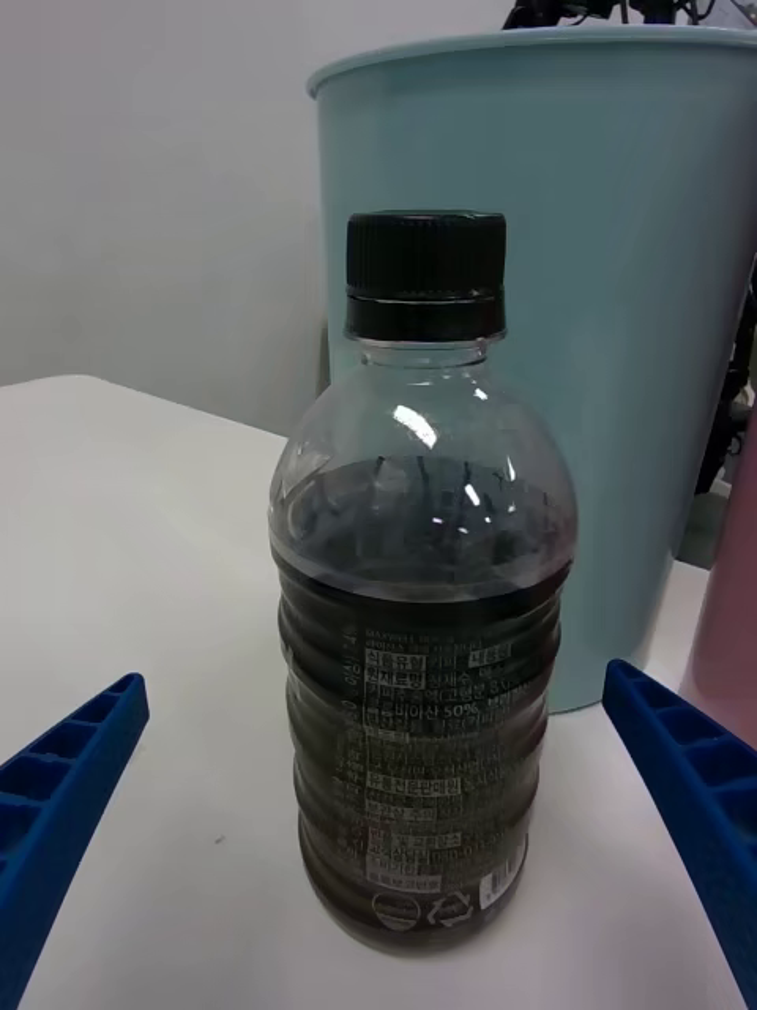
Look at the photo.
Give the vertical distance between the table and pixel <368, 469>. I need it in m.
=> 0.139
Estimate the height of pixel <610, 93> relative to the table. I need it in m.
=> 0.208
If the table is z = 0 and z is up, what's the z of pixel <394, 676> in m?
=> 0.100
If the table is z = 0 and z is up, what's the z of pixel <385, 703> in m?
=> 0.093
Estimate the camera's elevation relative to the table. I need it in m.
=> 0.183
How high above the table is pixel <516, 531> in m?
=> 0.129
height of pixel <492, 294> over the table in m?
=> 0.169
